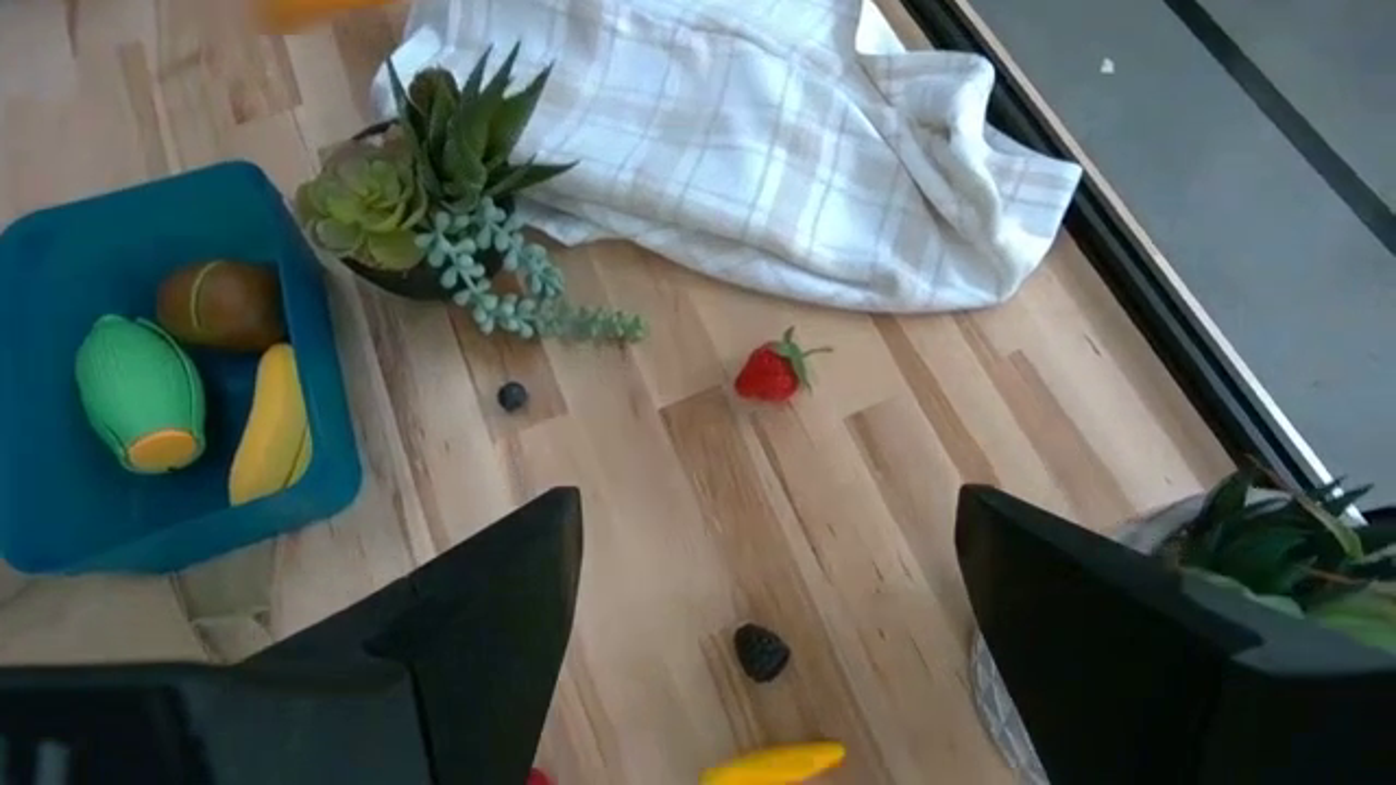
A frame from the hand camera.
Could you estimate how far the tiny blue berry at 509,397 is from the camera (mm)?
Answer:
Around 377mm
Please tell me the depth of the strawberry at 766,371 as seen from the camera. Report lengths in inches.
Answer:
Around 14.6in
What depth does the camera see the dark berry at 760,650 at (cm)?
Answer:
Around 33.0cm
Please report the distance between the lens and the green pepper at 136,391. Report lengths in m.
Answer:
Around 0.336m
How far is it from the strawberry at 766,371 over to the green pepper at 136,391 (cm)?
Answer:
Around 30.8cm
